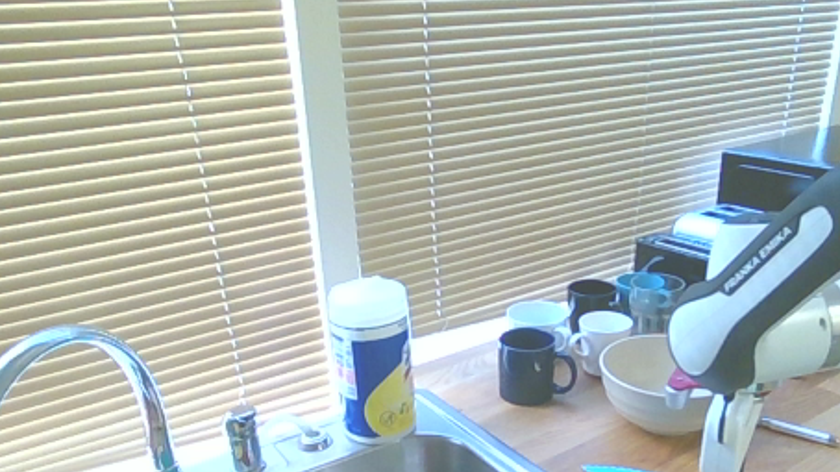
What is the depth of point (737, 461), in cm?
72.5
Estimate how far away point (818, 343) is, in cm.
61.9
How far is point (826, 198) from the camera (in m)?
0.497
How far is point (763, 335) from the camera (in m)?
0.588
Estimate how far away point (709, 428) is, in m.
0.727
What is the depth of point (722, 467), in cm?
72.9
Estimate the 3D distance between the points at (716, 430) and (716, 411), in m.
0.021
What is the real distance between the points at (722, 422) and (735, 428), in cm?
1.7
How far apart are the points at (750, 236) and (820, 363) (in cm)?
13.5
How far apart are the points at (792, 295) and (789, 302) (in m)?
0.009
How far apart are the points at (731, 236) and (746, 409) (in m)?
0.175
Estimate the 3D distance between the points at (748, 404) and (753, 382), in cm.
11.9
